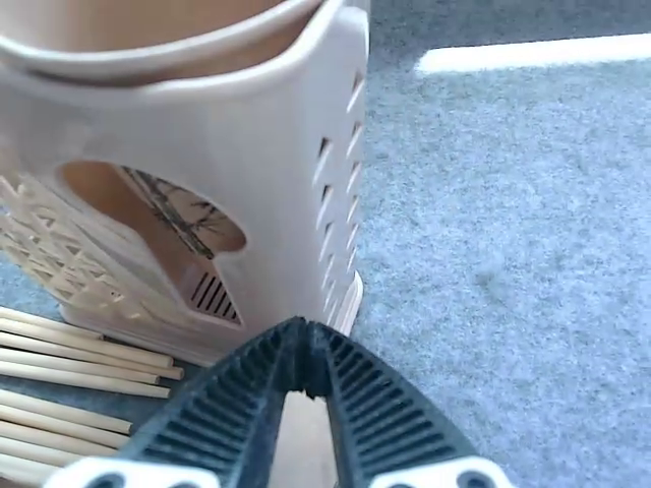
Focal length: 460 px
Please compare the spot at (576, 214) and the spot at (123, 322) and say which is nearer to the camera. The spot at (123, 322)
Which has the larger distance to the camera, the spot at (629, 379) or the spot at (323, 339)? The spot at (629, 379)
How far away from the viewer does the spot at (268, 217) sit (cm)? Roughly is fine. 10 cm
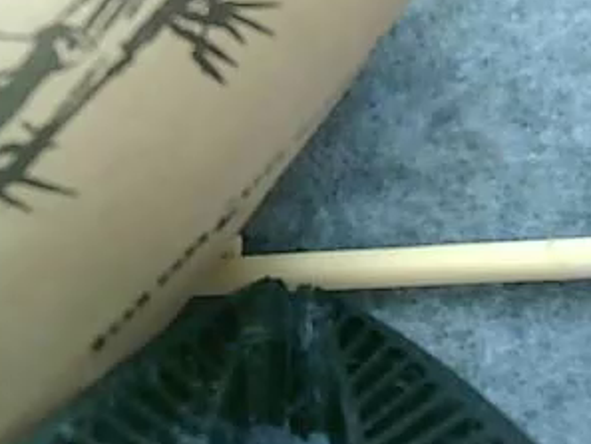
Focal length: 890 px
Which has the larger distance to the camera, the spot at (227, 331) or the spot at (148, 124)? The spot at (227, 331)
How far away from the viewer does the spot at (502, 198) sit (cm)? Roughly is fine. 13 cm
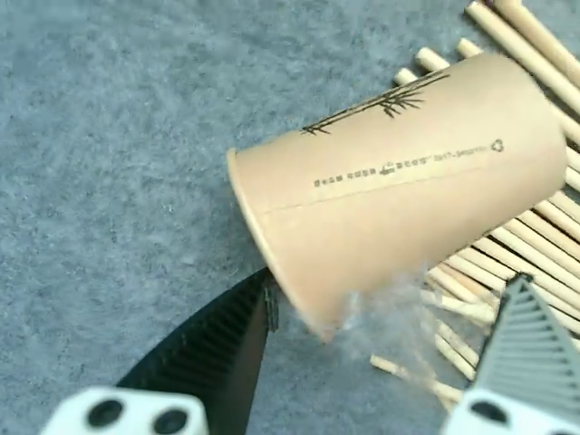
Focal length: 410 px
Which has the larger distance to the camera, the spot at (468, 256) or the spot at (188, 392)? The spot at (468, 256)
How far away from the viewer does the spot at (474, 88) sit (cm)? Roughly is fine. 12 cm
